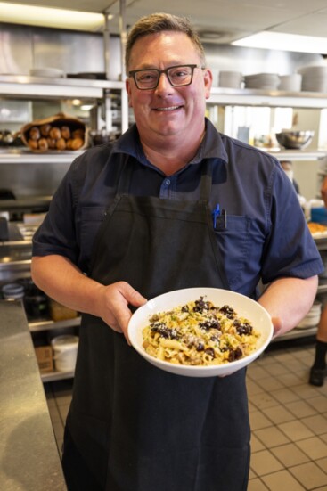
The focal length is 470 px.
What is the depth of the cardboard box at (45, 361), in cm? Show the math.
Edge pixels: (42, 346), (47, 373)
Actual size ≈ 18.2 cm
Size in the image = √((47 - 42)² + (373 - 346)²) = 27 px
Distance from the camera = focal length × actual size / size in the image = 470 × 18.2 / 27 = 316.8 cm
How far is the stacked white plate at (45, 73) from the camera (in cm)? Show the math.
Edge pixels: (30, 72), (66, 73)
Actual size ≈ 22.2 cm
Size in the image = √((66 - 30)² + (73 - 72)²) = 36 px
Distance from the camera = focal length × actual size / size in the image = 470 × 22.2 / 36 = 289.8 cm
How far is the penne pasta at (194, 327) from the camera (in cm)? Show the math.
Edge pixels: (142, 338), (259, 334)
Actual size ≈ 28.1 cm
Size in the image = √((259 - 142)² + (338 - 334)²) = 117 px
Distance from the camera = focal length × actual size / size in the image = 470 × 28.1 / 117 = 112.9 cm
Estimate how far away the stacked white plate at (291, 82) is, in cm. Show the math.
Edge pixels: (279, 83), (301, 83)
Actual size ≈ 17.1 cm
Size in the image = 301 - 279 = 22 px
Distance from the camera = focal length × actual size / size in the image = 470 × 17.1 / 22 = 365.3 cm
